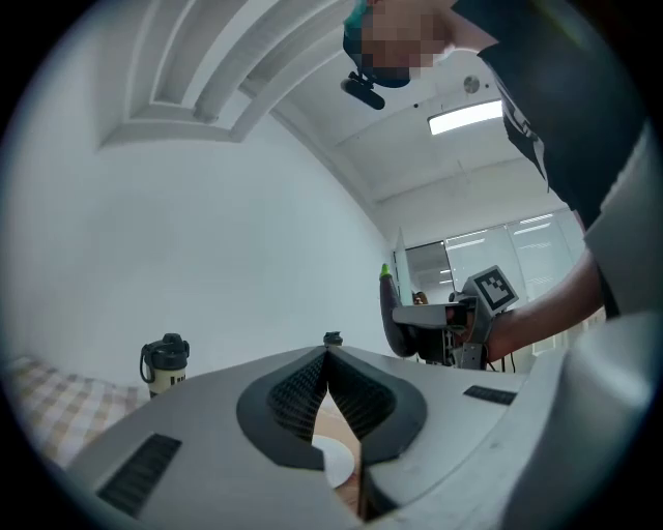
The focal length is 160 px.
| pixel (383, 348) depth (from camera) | 175 centimetres |
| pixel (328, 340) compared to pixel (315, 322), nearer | pixel (328, 340) |
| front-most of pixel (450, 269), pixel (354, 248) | pixel (354, 248) |
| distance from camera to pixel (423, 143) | 181 centimetres |
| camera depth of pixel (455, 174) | 222 centimetres |
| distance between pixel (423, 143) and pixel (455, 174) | 102 centimetres |
